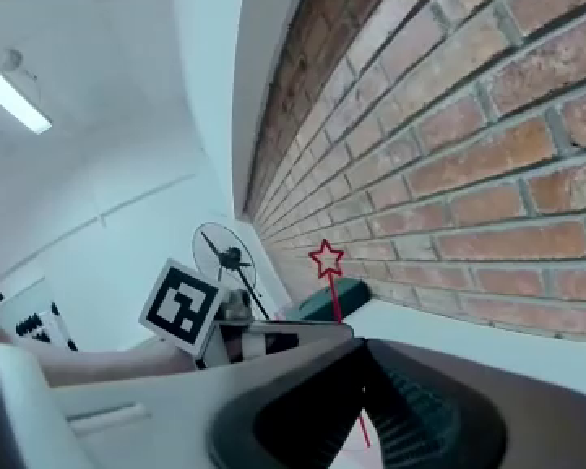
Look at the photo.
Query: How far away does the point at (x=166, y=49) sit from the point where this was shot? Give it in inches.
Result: Approximately 79.2 inches.
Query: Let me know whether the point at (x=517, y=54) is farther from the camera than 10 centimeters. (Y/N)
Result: Y
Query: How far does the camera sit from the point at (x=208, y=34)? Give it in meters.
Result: Looks like 0.621 meters.
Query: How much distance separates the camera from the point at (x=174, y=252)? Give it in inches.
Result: About 112.9 inches from the camera.
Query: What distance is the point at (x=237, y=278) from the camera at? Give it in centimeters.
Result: It's about 246.6 centimeters away.
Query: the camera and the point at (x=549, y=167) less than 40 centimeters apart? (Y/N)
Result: Y
